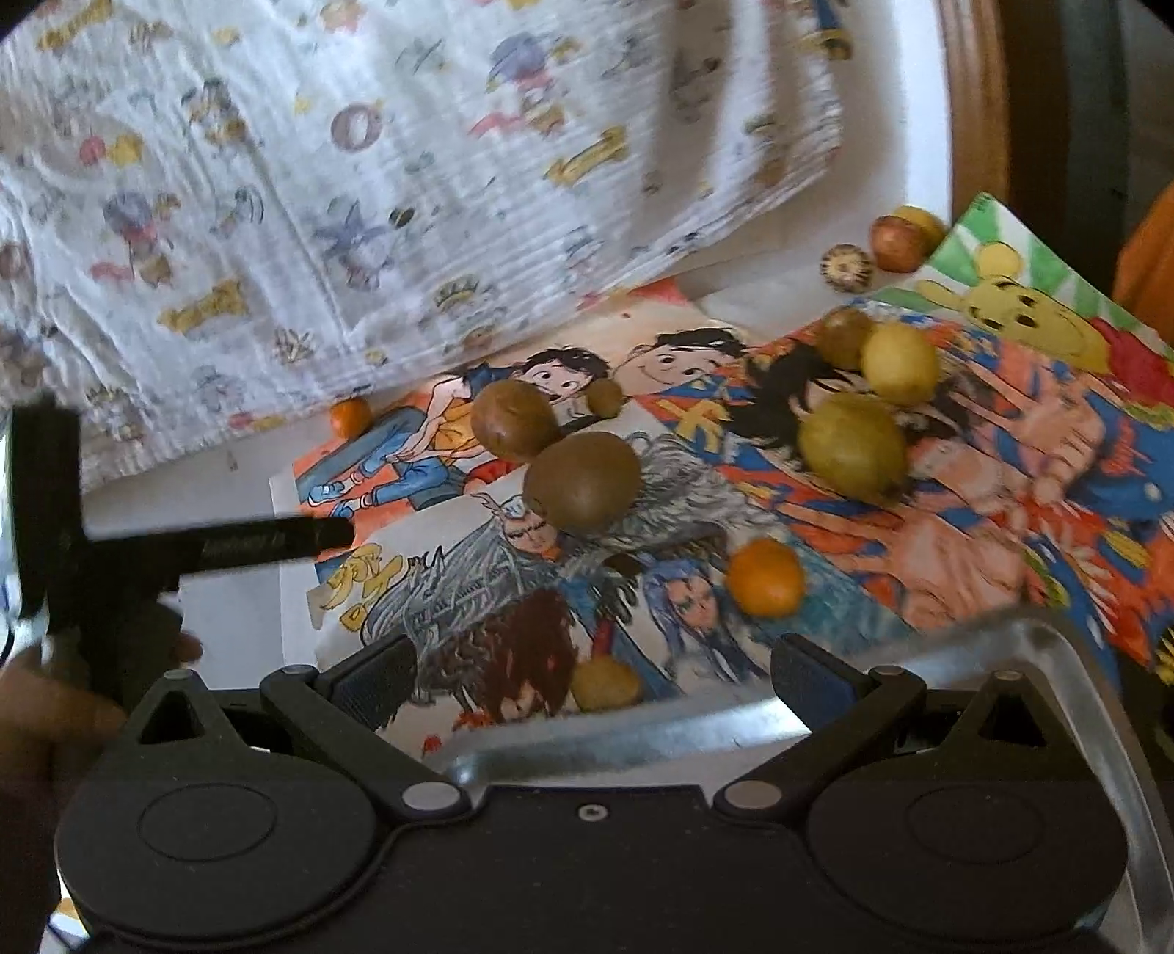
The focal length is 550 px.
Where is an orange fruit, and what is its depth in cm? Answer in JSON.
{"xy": [764, 577], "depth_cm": 23.3}
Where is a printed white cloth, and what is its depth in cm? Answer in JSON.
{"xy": [263, 210], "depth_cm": 28.5}
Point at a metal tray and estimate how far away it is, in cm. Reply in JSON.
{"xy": [698, 740], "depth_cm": 19.8}
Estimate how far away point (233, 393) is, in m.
0.356
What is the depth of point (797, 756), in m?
0.063
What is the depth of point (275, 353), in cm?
34.9
